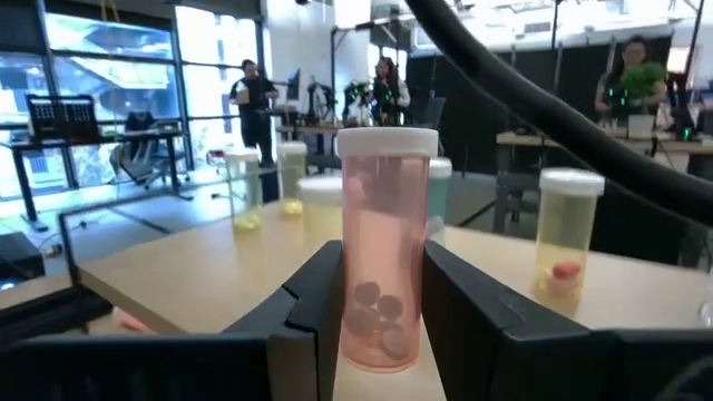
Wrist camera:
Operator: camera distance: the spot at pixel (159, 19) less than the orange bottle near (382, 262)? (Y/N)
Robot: N
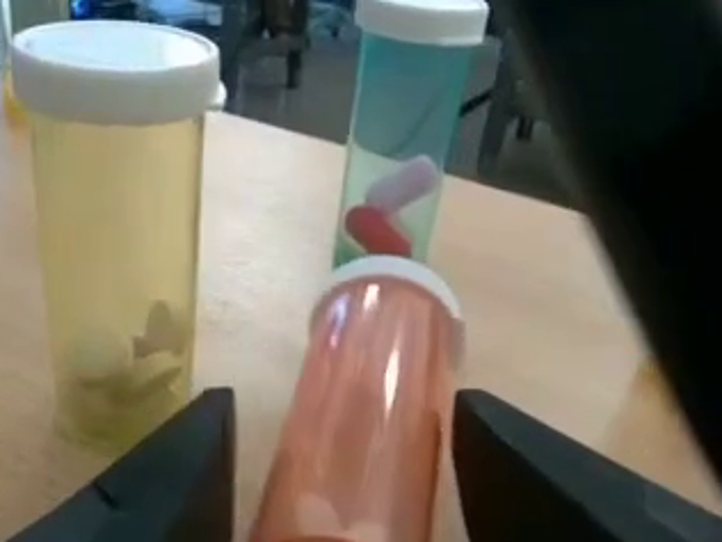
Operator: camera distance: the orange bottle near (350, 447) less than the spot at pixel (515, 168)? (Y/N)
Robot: Y
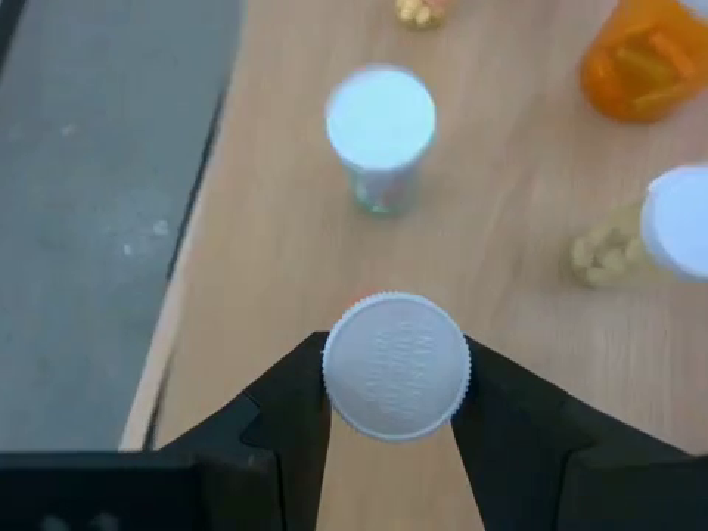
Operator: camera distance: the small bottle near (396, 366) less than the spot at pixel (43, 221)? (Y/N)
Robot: Y
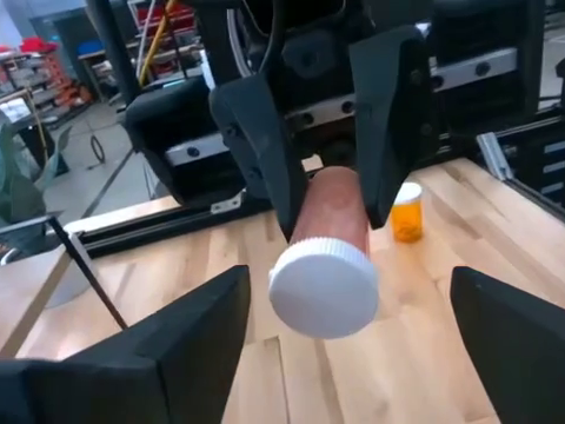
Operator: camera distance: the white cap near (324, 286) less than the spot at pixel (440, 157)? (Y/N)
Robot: Y
